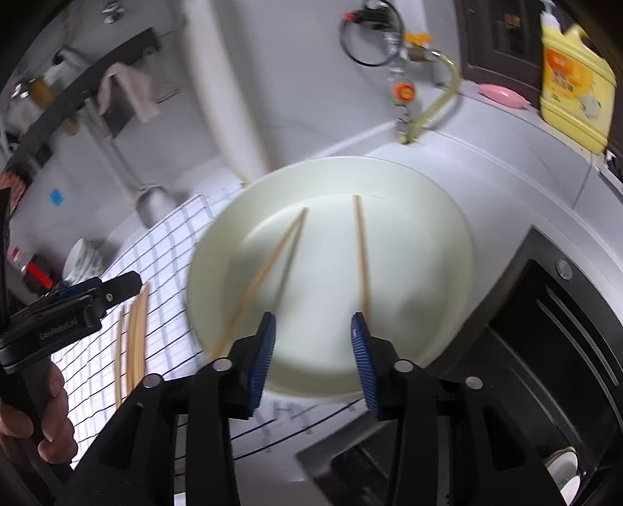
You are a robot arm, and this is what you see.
Input: Which of these is closer to the viewer: pixel (191, 278) or pixel (346, 455)?
Output: Pixel (346, 455)
Input: From the camera's viewpoint, is pixel (319, 389) closer in than pixel (120, 338)?
Output: Yep
Input: Where along the depth axis is pixel (247, 259), counting from the camera in centimetres?
Output: Approximately 30.2 centimeters
Input: Measured from the camera, is pixel (308, 389) farther than pixel (206, 267)?
Output: Nope
Input: Please compute the straight-line distance between pixel (206, 267) and pixel (346, 455). [centimetres]
Output: Approximately 25.1 centimeters
Input: dist pixel (191, 278) to pixel (308, 389) in centimetres?
Output: Approximately 16.3 centimeters
